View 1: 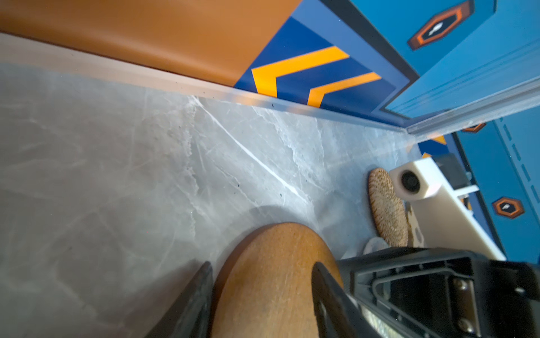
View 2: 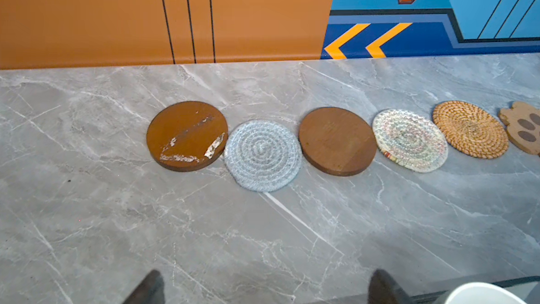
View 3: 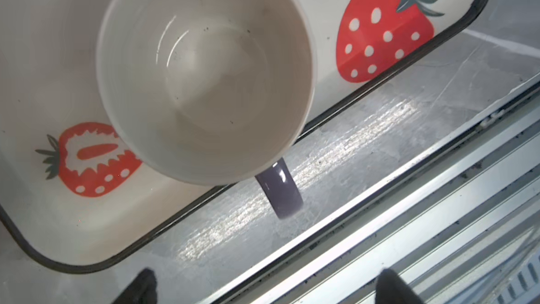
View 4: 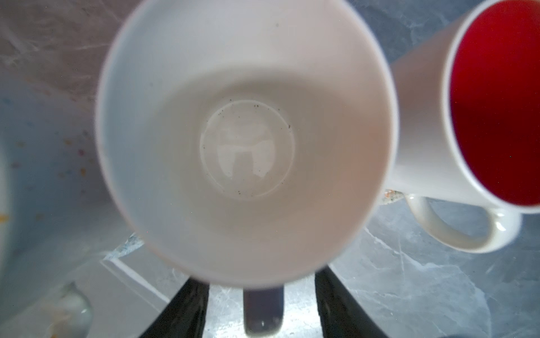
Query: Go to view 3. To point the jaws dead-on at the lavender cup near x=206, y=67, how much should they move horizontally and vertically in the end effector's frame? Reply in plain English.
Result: To aim the arm at the lavender cup near x=206, y=67, jog it 1.5 in to the left and 0.9 in up.
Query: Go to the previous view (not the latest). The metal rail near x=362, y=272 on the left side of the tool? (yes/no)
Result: No.
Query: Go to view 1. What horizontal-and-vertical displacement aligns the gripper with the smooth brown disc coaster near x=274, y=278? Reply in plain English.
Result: To point right at the smooth brown disc coaster near x=274, y=278, I need to shift 0.3 in to the right and 0.6 in down.
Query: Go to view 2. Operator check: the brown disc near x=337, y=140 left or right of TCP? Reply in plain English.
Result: Horizontally, the brown disc near x=337, y=140 is offset from the gripper to the right.
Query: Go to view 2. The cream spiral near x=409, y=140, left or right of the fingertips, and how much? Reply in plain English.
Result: Measured sideways from the fingers, the position of the cream spiral near x=409, y=140 is 8.2 in to the right.
